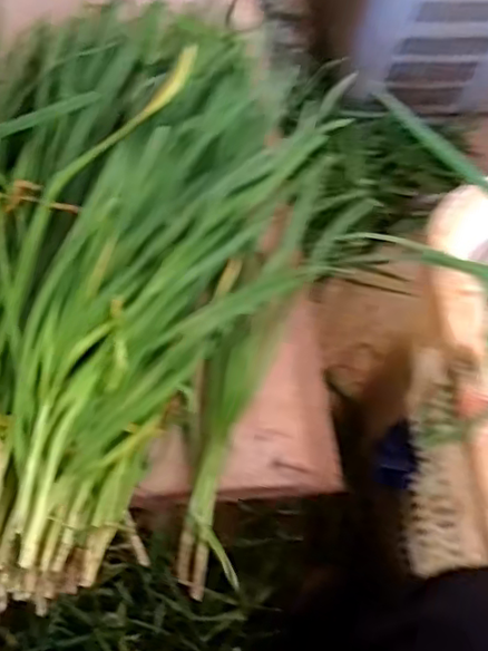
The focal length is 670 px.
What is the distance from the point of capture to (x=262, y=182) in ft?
1.595

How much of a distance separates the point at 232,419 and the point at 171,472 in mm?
50

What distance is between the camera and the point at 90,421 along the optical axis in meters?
0.346

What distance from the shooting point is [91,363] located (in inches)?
13.81

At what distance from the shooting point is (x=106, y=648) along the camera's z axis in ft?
2.173

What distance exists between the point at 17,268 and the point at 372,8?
63.1 centimetres

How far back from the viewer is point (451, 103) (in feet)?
3.257

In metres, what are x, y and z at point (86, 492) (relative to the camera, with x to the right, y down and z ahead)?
(-0.082, 0.087, 0.335)

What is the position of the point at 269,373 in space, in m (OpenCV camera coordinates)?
(0.013, 0.032, 0.438)

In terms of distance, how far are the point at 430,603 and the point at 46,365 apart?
230 millimetres

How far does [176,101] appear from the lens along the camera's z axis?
1.473 feet

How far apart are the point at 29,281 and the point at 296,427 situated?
0.189m

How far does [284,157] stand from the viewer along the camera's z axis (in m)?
0.504

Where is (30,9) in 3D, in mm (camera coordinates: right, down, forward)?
(-170, -248, 521)

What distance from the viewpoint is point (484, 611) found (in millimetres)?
347

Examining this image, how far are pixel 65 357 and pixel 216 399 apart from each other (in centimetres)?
11.2

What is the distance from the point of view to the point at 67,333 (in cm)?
34.9

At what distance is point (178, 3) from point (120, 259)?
28.4cm
